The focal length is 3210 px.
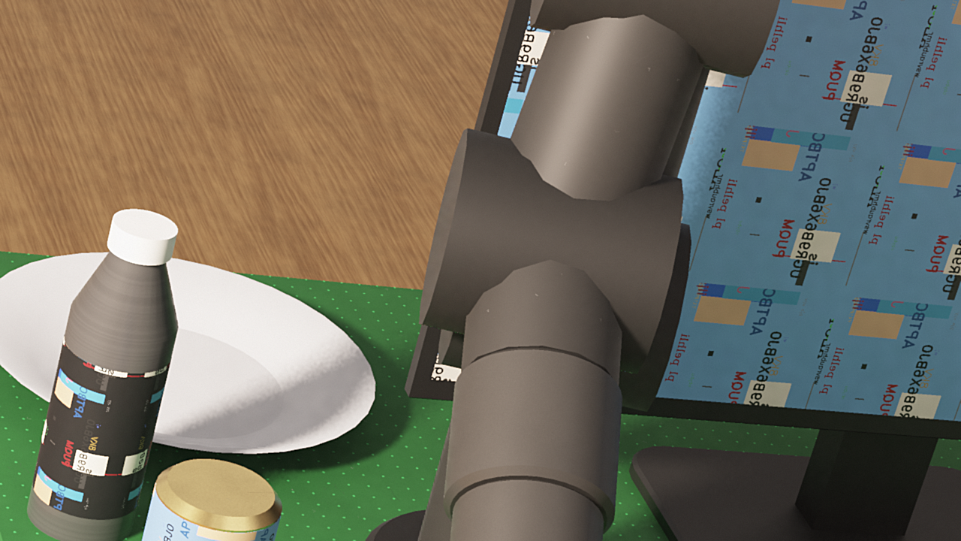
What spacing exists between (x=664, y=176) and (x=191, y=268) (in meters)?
0.441

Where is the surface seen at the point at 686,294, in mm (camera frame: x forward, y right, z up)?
(1578, 101, -12)

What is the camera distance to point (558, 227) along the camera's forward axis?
1.348m

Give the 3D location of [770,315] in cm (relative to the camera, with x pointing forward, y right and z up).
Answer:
(159.8, 14.4, -2.3)

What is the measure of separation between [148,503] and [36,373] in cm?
10.8

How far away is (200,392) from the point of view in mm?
1666

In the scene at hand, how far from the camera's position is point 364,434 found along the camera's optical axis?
1.677 meters

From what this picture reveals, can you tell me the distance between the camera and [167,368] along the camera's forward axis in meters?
1.490

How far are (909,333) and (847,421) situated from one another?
57mm

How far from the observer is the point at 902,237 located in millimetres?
1598

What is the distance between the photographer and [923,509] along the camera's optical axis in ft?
5.695

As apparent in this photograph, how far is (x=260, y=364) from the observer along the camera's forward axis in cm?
171.0

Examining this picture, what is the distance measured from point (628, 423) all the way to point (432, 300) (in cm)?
42.7

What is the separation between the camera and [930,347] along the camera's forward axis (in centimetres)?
163.6

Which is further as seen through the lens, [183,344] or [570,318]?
[183,344]

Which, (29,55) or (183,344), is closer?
(183,344)

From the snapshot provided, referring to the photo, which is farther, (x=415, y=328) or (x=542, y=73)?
(x=415, y=328)
